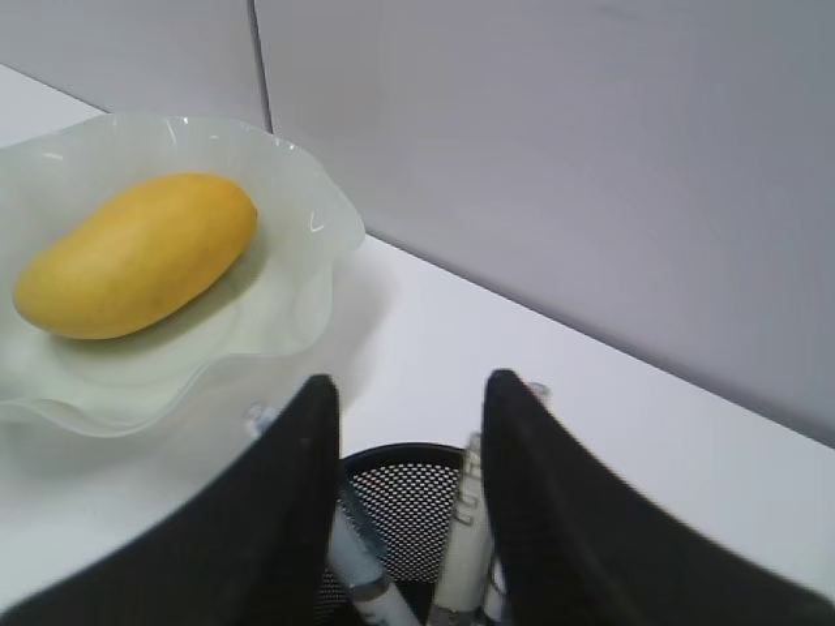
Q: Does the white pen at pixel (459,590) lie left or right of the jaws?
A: The answer is right.
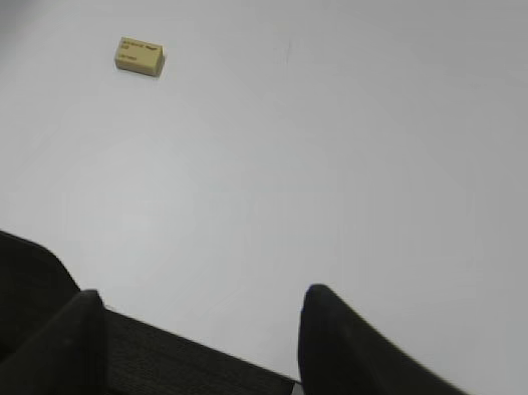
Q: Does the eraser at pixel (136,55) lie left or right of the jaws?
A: The answer is left.
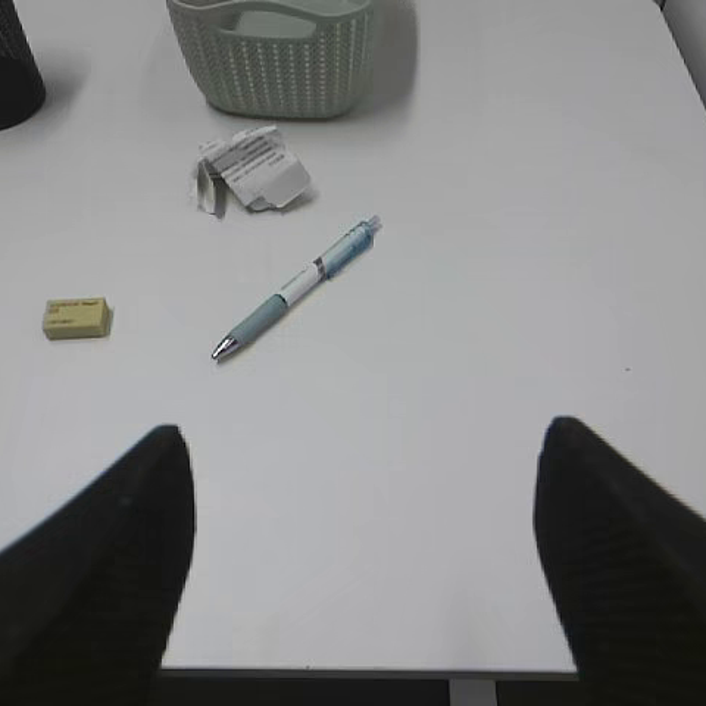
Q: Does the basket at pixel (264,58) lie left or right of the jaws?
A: The answer is left.
